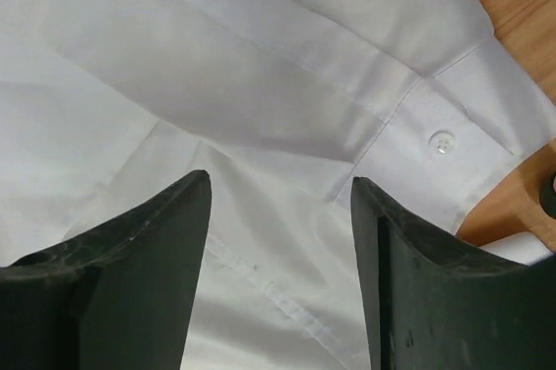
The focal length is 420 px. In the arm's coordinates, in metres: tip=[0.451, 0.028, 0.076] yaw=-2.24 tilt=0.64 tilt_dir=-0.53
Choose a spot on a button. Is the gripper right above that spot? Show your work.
Button: pixel (443, 143)
Going straight down, the gripper lands at: (297, 139)
Error right in the picture ≈ 0.070 m
Error up in the picture ≈ -0.001 m
Picture right, in the arm's axes = (cos(yaw), sin(yaw)) = (cos(-2.24), sin(-2.24)) = (-0.620, -0.784)
Picture up, in the arm's axes = (-sin(yaw), cos(yaw)) = (0.784, -0.620)
Move = error right * picture right + error up * picture up = 0.070 * (-0.620, -0.784) + (-0.001) * (0.784, -0.620) = (-0.044, -0.054) m
Target = tip + move = (0.451, 0.028) + (-0.044, -0.054) = (0.407, -0.026) m
Length of the move = sqrt((-0.044)^2 + (-0.054)^2) = 0.070 m
Lined up (within 0.02 m)? 0.070 >= 0.02, so no
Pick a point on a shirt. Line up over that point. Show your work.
Shirt: pixel (136, 40)
Going straight down, the gripper lands at: (297, 139)
Error right in the picture ≈ -0.076 m
Error up in the picture ≈ 0.047 m
Picture right, in the arm's axes = (cos(yaw), sin(yaw)) = (cos(-2.24), sin(-2.24)) = (-0.620, -0.784)
Picture up, in the arm's axes = (-sin(yaw), cos(yaw)) = (0.784, -0.620)
Move = error right * picture right + error up * picture up = -0.076 * (-0.620, -0.784) + 0.047 * (0.784, -0.620) = (0.084, 0.030) m
Target = tip + move = (0.451, 0.028) + (0.084, 0.030) = (0.535, 0.058) m
Length of the move = sqrt(0.084^2 + 0.030^2) = 0.089 m
Lined up before the move (within 0.02 m)? 0.089 >= 0.02, so no
